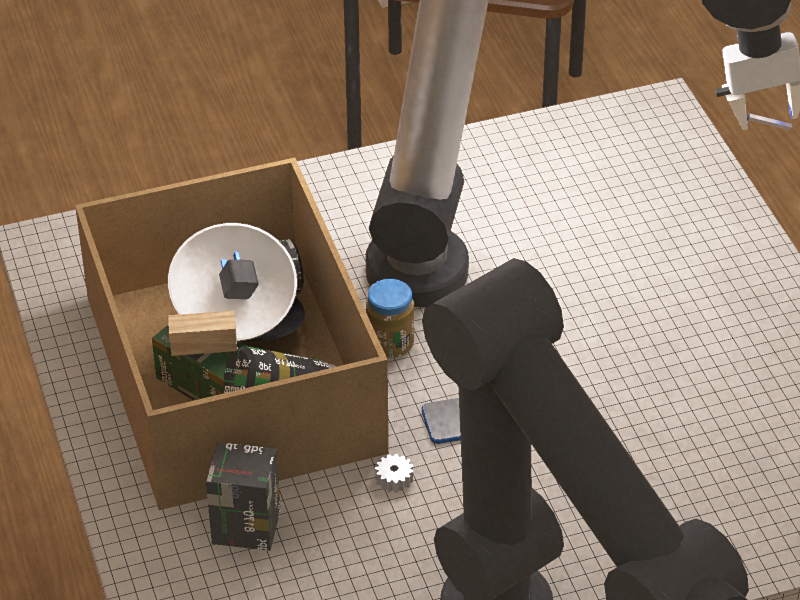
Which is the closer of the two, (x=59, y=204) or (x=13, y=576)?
(x=13, y=576)

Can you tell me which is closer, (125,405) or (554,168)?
(125,405)

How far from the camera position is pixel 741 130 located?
470.7cm

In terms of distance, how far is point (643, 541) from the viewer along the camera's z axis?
94.79 inches

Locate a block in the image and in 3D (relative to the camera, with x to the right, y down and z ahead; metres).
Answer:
(202, 333), at (-0.246, 0.042, 2.925)

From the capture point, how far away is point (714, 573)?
240.3cm

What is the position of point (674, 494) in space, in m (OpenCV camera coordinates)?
(0.342, 0.243, 2.925)

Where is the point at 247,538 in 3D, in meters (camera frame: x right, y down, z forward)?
(-0.185, 0.290, 2.853)

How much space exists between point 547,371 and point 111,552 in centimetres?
70.4

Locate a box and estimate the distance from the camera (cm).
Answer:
[243, 496], 279.9 cm

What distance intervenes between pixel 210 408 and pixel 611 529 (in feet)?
1.999

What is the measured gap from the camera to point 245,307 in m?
3.037

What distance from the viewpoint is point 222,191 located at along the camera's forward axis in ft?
10.245

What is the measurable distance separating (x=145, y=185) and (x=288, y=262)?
5.304 feet

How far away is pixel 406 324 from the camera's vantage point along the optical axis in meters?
3.062

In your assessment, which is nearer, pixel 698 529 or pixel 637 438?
pixel 698 529

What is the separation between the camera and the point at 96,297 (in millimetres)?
3067

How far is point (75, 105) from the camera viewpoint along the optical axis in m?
4.777

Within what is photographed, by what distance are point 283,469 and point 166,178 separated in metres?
1.765
